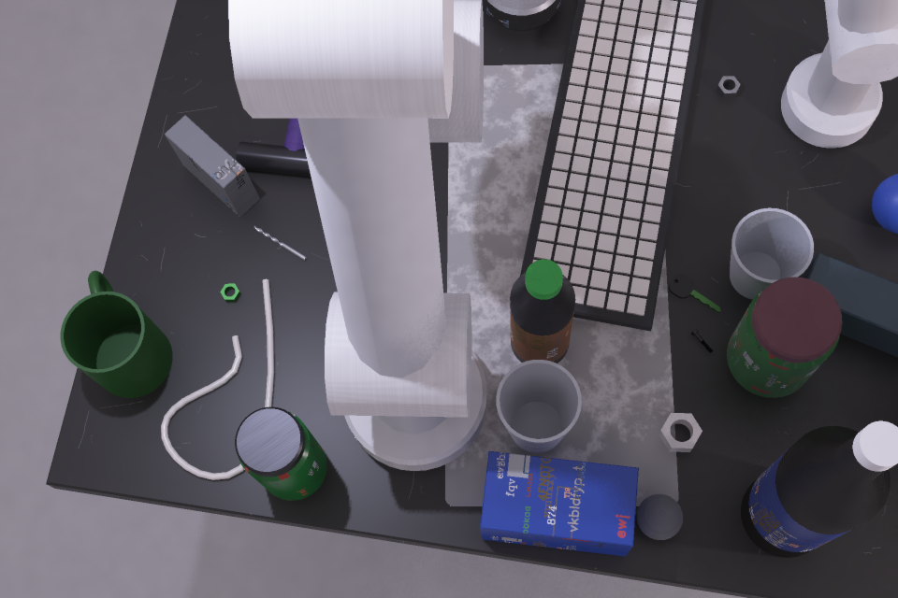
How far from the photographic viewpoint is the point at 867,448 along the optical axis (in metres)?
0.767

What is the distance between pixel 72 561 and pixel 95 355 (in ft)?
3.340

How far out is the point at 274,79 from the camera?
61.5 cm

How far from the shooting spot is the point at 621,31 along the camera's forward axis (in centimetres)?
119.8

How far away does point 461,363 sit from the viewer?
2.962 feet

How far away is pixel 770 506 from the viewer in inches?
37.02

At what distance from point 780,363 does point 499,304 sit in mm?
273

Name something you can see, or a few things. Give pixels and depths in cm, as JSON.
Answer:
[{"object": "box", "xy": [212, 165], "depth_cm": 111.3}]

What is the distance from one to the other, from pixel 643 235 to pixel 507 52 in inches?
9.77

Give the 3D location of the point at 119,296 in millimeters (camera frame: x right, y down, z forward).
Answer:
(-294, -2, 1056)

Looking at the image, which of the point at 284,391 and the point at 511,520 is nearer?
the point at 511,520

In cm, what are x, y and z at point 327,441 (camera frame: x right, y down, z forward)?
(-11.2, 13.2, 109.5)

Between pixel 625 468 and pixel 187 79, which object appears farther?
pixel 187 79

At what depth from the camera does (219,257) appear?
3.809 ft

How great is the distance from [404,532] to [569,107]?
44.3cm

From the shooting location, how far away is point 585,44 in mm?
1195

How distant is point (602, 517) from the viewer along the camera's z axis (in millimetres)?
985

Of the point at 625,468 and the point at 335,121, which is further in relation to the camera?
the point at 625,468
